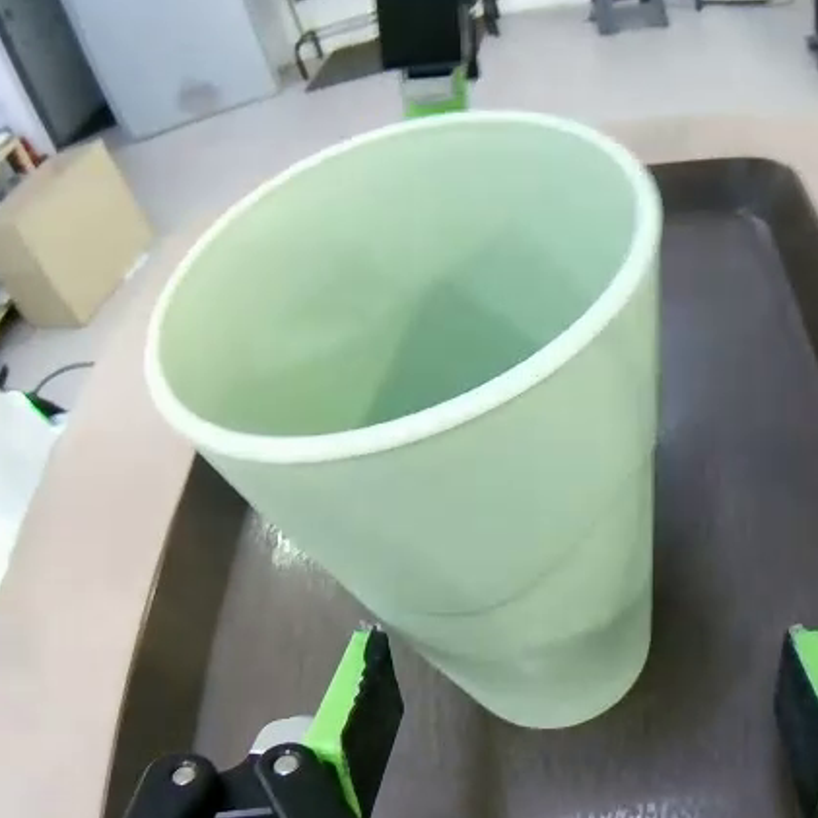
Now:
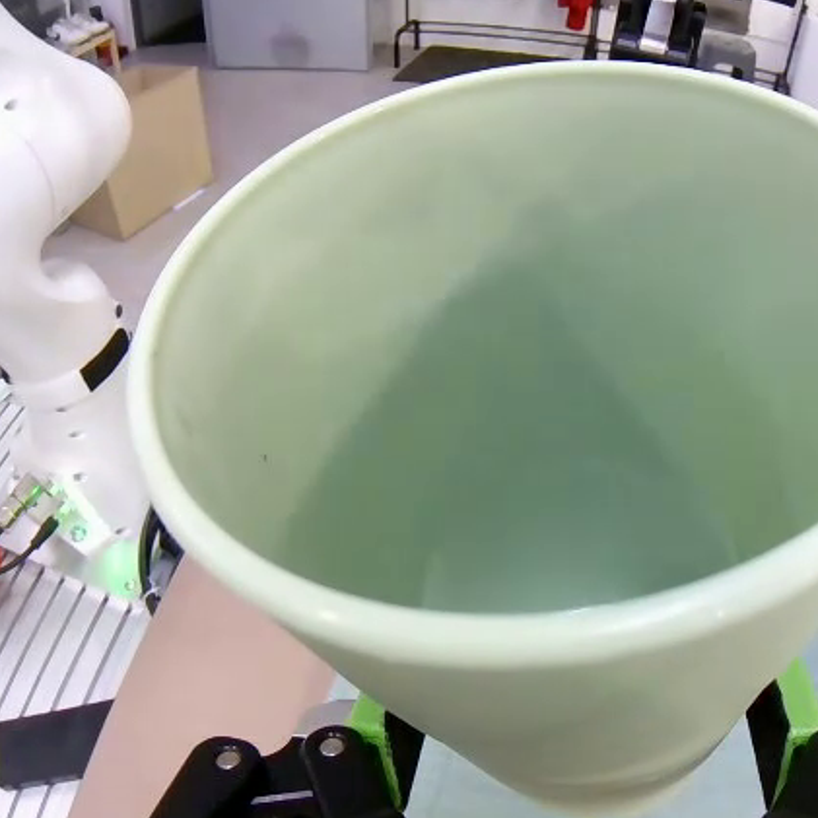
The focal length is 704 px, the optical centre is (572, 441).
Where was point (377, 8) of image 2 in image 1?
[269, 34]
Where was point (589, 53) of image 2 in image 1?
[488, 3]
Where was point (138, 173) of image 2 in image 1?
[77, 260]
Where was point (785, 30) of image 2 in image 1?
out of view
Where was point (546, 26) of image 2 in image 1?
out of view
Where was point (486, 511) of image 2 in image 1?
out of view
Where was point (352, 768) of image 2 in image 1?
on the gripper
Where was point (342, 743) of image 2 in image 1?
on the gripper
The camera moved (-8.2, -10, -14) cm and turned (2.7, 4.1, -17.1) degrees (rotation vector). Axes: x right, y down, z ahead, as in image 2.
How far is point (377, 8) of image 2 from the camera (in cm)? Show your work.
Match in image 1: (269, 34)
Lens distortion: too large to triangulate
Depth by eye ≈ 306.2 cm
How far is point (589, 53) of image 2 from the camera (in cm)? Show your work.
Match in image 1: (488, 3)
Lens distortion: too large to triangulate
Depth by eye ≈ 322.1 cm
